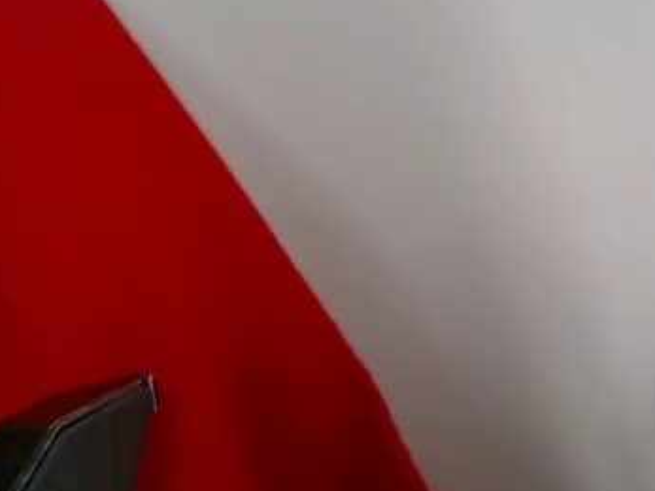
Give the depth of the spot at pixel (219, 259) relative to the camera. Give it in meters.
0.110 meters
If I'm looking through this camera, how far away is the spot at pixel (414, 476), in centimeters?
10.1 centimeters
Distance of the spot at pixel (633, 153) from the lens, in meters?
0.114 meters
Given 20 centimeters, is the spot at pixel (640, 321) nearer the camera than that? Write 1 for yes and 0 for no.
1
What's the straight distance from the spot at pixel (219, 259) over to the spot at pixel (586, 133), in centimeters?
6.1 centimeters
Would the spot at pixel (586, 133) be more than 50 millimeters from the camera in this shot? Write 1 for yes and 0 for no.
1
